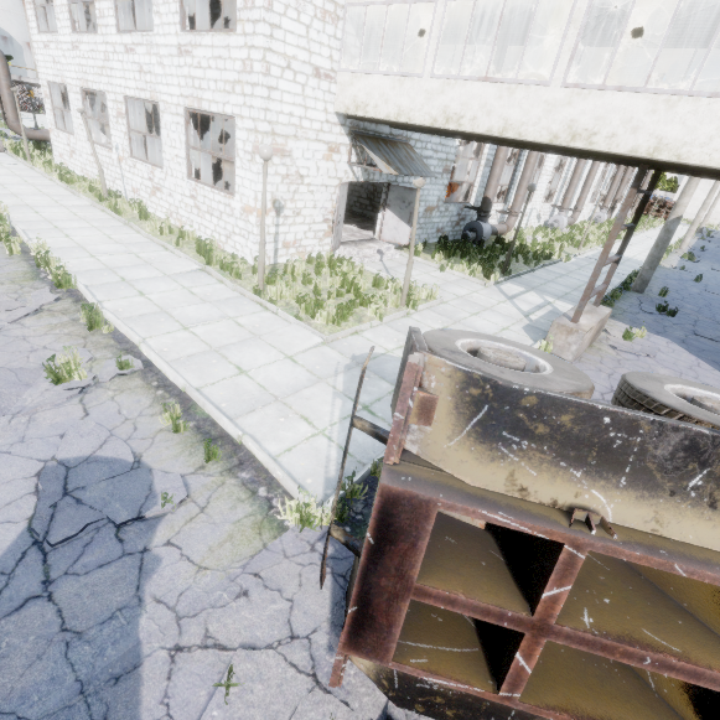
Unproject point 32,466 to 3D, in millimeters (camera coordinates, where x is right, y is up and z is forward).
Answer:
(-3856, -1250, 4744)

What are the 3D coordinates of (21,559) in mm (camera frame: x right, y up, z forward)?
(-3210, -1888, 3844)

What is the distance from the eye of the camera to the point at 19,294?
8.29 m

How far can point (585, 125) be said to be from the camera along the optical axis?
7.79m

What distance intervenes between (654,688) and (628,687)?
19 centimetres

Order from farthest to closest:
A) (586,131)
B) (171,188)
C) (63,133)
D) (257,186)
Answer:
1. (63,133)
2. (171,188)
3. (257,186)
4. (586,131)

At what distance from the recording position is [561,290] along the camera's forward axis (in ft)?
50.1

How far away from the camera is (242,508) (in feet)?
15.4

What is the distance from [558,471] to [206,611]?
3.34m

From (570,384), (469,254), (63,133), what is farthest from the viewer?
(63,133)

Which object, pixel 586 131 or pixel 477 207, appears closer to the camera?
pixel 586 131

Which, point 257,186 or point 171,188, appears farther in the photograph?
point 171,188

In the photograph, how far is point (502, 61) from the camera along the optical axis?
37.5ft

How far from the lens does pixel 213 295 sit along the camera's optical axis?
976 centimetres

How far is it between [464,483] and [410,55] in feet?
50.3

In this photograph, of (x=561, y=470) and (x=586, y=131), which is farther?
(x=586, y=131)

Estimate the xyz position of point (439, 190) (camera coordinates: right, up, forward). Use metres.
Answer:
(3.59, 7.69, 17.69)

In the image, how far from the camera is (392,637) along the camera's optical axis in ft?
8.74

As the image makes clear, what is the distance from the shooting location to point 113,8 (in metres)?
13.4

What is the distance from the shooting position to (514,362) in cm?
286

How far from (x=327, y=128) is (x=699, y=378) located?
12.3m

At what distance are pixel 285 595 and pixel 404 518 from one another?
229 centimetres

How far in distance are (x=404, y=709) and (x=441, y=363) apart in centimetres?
280
